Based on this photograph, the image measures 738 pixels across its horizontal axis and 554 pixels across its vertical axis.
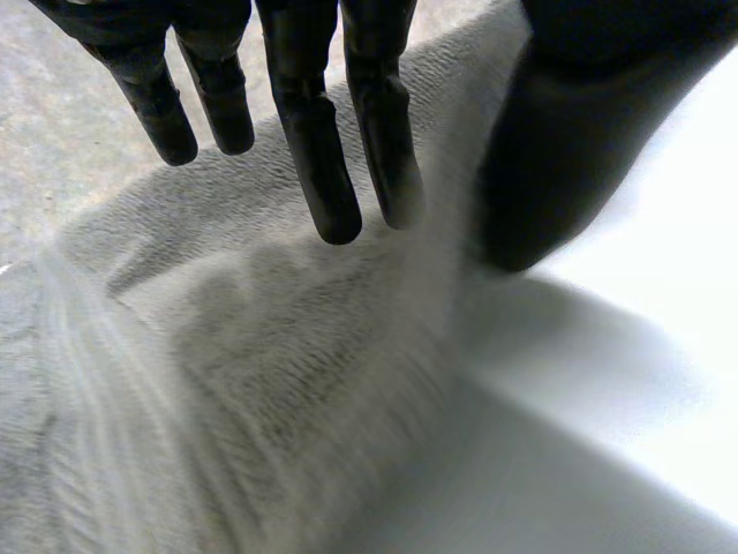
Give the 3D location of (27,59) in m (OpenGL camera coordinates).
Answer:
(-0.380, 0.246, -0.498)

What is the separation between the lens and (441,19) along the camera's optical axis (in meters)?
0.756

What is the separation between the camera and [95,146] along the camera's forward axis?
1.797ft

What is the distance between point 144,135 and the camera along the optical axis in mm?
573

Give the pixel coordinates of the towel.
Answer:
(288, 382)

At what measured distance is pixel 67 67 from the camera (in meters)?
0.517

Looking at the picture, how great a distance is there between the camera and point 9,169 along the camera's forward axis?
511 millimetres

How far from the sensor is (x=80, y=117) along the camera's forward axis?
0.534m

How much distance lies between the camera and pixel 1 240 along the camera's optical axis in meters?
0.521

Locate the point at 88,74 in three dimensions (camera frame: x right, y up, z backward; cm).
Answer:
(-33.2, 24.4, -52.9)

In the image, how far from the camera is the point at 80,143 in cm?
54.0
